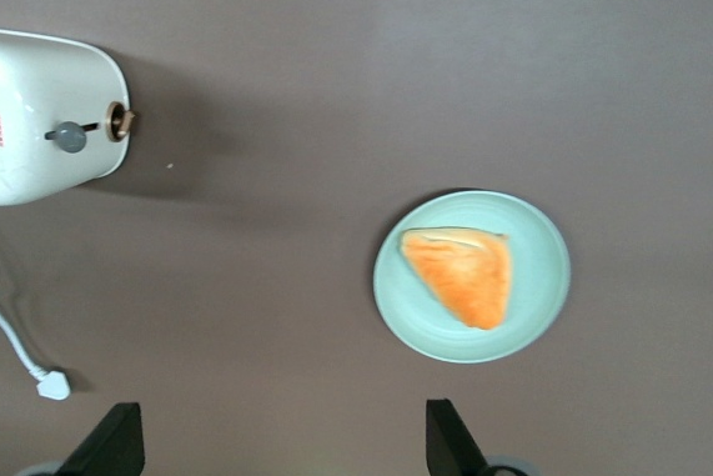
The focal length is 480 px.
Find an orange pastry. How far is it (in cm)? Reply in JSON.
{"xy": [463, 275], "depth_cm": 48.3}
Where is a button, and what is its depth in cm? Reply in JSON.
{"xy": [69, 138], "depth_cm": 37.3}
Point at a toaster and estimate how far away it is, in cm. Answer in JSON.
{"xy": [20, 119], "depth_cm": 35.4}
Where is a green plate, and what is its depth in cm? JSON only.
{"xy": [538, 294], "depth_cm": 52.0}
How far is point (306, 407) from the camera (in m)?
0.607
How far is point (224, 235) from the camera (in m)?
0.543
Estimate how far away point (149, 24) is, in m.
0.479
